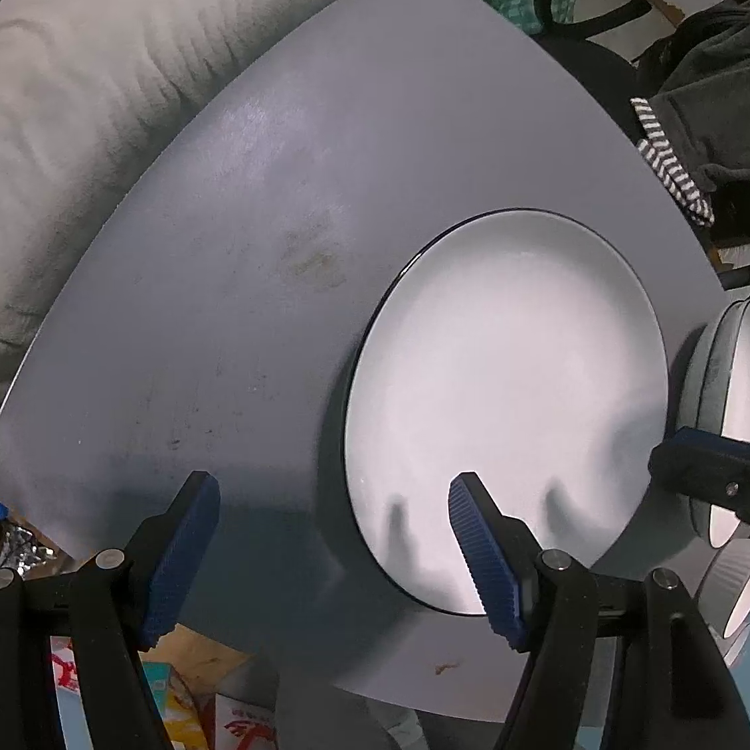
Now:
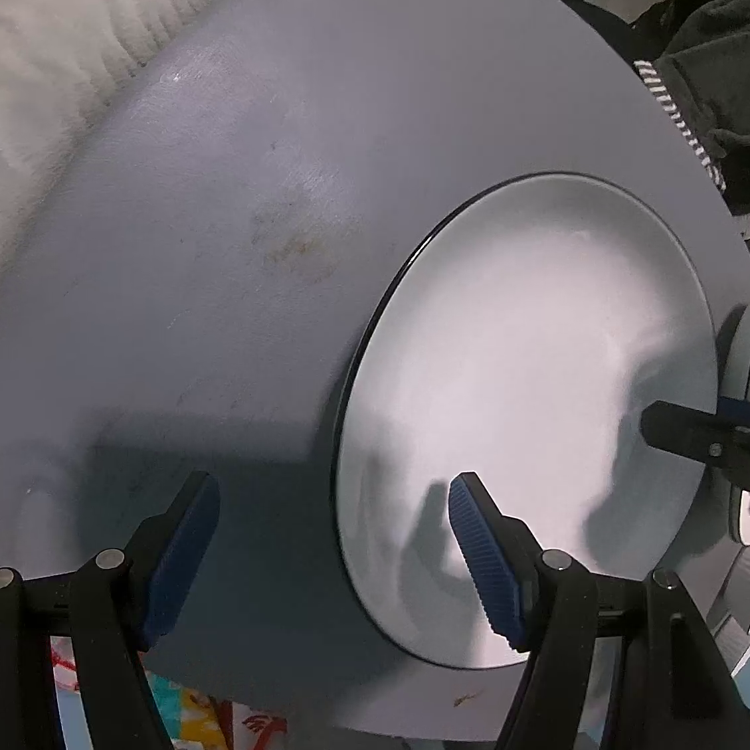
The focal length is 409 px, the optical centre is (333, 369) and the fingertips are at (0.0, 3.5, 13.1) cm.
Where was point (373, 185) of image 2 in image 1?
[379, 214]
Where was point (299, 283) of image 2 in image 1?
[316, 290]
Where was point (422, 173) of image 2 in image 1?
[417, 205]
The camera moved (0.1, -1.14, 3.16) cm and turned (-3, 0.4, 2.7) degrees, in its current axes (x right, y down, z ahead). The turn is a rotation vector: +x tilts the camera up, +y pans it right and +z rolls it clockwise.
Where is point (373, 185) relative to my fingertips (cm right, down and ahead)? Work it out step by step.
Same point in image 1: (379, 214)
Lens distortion: small
Corrected for the turn = (379, 214) rotated by (3, -0.4, -2.7) degrees = (369, 187)
Disparity in x = 369 − 373 = -4 px, too small to triangulate
Depth ≈ 11.5 cm
Right of the camera ≈ 1.2 cm
Down from the camera ≈ -5.6 cm
Offset = (right, down, depth) − fingertips = (1.2, -5.6, 11.5) − (0.0, 3.5, 13.1) = (1.2, -9.1, -1.6) cm
Between the fingers? no
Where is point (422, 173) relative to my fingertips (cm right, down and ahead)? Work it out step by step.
Same point in image 1: (417, 205)
Lens distortion: too large to triangulate
Depth ≈ 11.7 cm
Right of the camera ≈ 2.8 cm
Down from the camera ≈ -6.2 cm
Offset = (right, down, depth) − fingertips = (2.8, -6.2, 11.7) − (0.0, 3.5, 13.1) = (2.8, -9.7, -1.4) cm
Between the fingers? no
